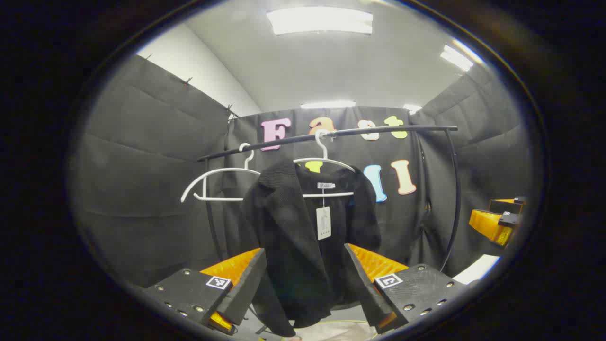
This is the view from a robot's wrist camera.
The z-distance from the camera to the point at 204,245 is 78 cm.
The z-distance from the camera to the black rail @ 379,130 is 40 cm.
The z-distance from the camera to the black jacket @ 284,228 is 26 cm.
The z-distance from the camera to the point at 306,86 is 246 cm.
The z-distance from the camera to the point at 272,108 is 316 cm.
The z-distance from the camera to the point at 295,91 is 262 cm.
